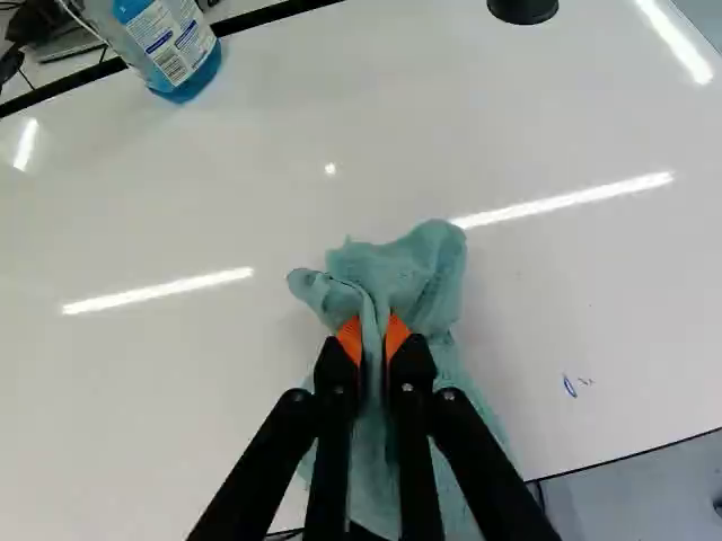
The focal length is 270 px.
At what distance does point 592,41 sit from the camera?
31.3 centimetres

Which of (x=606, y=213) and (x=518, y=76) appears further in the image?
(x=518, y=76)

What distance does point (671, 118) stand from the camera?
0.274 metres

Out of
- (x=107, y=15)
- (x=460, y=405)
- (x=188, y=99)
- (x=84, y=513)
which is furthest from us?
(x=188, y=99)

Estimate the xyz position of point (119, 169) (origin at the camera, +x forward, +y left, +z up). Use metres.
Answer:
(0.322, 0.308, 0.135)

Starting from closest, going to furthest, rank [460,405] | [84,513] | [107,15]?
[460,405], [84,513], [107,15]

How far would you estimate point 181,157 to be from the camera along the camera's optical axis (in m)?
0.320

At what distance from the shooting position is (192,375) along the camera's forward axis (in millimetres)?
243

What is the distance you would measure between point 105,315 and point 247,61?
35.9 centimetres

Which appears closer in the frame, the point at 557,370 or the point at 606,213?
the point at 557,370

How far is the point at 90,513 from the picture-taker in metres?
0.214

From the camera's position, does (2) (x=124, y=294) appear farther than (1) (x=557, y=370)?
Yes

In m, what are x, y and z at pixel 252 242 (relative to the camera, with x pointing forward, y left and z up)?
(0.279, 0.124, 0.039)

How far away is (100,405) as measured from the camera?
240 millimetres

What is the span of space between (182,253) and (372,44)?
1.141ft

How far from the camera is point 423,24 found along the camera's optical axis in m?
0.347

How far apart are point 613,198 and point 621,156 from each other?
0.053 meters

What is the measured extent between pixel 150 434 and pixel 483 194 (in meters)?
0.379

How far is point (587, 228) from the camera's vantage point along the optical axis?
251mm

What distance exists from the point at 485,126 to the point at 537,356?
24.2cm

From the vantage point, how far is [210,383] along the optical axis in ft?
0.787

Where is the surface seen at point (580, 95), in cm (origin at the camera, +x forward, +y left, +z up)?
(29.3, -23.1, 20.6)

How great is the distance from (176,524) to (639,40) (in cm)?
69.3
